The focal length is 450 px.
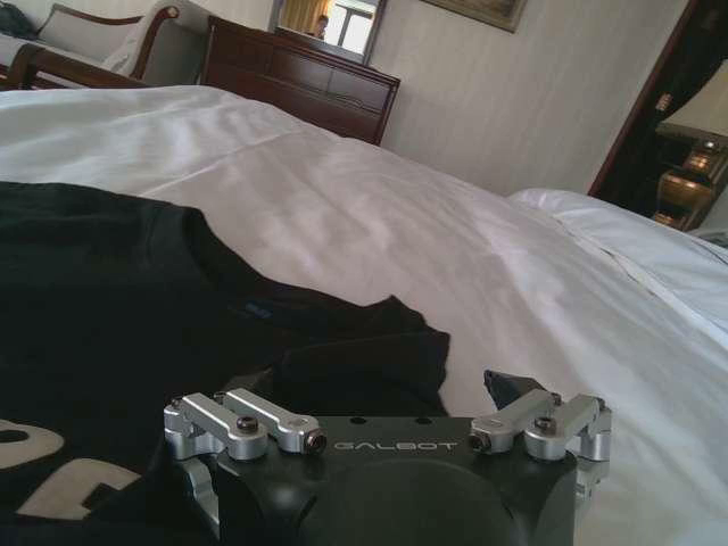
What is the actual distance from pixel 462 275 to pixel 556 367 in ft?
0.462

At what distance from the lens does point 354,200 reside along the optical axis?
607 millimetres

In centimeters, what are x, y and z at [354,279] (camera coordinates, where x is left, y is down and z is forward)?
(0.4, 0.3, 37.0)

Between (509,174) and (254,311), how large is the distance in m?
3.303

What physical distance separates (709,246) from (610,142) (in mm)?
2626

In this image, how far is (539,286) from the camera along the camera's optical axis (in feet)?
1.692

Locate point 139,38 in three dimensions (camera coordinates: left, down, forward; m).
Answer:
(1.196, -1.297, 2.403)

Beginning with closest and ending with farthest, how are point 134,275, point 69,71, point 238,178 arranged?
point 134,275 < point 238,178 < point 69,71

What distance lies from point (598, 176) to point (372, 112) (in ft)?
5.607

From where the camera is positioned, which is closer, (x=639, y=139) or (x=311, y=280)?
(x=311, y=280)

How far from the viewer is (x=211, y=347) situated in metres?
0.236

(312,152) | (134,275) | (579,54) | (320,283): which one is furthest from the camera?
(579,54)

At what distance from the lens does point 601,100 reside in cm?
304.6

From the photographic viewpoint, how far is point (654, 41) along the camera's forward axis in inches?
114.03

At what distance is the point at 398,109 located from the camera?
10.320ft

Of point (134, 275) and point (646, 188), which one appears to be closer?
point (134, 275)

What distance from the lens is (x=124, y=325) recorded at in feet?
0.737

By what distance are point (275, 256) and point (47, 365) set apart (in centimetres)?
19.4

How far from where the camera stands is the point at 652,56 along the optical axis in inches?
115.25

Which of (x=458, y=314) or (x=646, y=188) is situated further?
(x=646, y=188)

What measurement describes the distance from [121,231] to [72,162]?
18.1 cm

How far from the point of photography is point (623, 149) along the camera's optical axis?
9.919 feet

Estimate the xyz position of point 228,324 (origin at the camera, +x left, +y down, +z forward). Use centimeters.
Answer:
(7.5, 2.8, 25.4)
